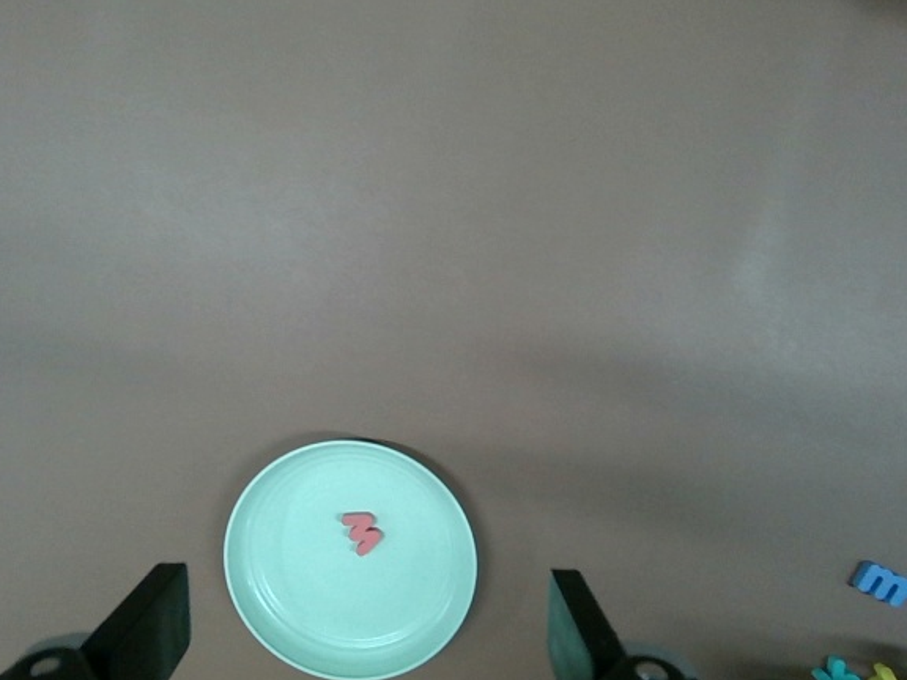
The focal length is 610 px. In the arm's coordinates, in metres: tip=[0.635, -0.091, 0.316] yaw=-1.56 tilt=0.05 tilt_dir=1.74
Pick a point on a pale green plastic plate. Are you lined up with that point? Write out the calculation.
Pale green plastic plate: at (348, 617)
Spot straight below the gripper: (414, 408)
Offset right in the image ~ -0.057 m
Offset up in the image ~ -0.174 m
Image right, in the arm's axes = (cos(yaw), sin(yaw)) = (cos(-1.56), sin(-1.56)) = (0.011, -1.000)
Image up, in the arm's axes = (-sin(yaw), cos(yaw)) = (1.000, 0.011)
Move = offset right * image right + offset up * image up = -0.057 * (0.011, -1.000) + (-0.174) * (1.000, 0.011) = (-0.175, 0.055) m
New position = tip + move = (0.635, -0.091) + (-0.175, 0.055) = (0.460, -0.036) m
Distance to move = sqrt((-0.175)**2 + 0.055**2) = 0.183 m
Lined up (within 0.02 m)? 0.183 >= 0.02, so no
